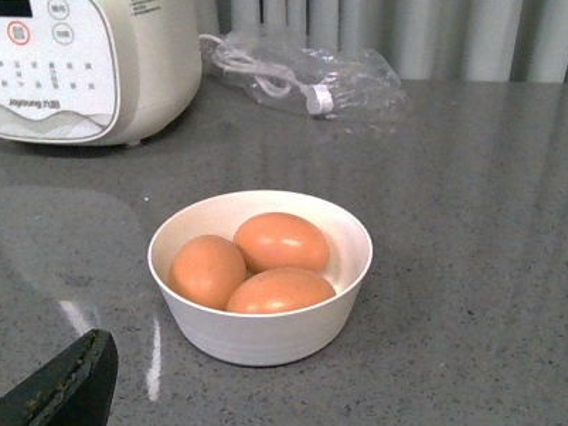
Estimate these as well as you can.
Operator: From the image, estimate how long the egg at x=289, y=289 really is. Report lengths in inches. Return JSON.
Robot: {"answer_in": 2.0}
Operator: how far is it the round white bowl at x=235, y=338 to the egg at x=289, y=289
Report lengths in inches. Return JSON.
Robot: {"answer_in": 1.4}
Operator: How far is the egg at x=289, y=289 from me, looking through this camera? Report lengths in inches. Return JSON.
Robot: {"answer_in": 10.9}
